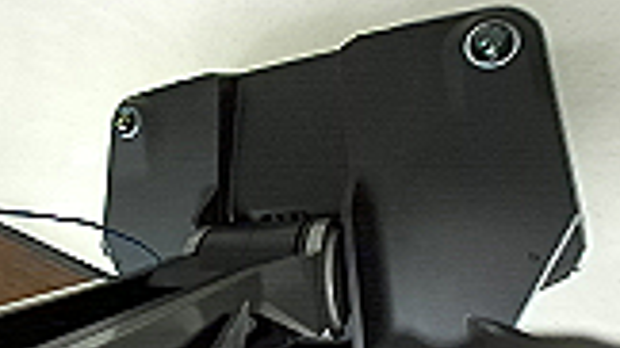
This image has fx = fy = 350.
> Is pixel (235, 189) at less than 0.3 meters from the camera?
no
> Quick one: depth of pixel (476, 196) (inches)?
~15.0 inches
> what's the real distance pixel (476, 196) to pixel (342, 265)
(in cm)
~16.5 centimeters
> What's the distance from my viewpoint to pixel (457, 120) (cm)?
~39.4 centimeters
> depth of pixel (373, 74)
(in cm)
~43.0 centimeters
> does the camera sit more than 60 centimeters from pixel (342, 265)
no
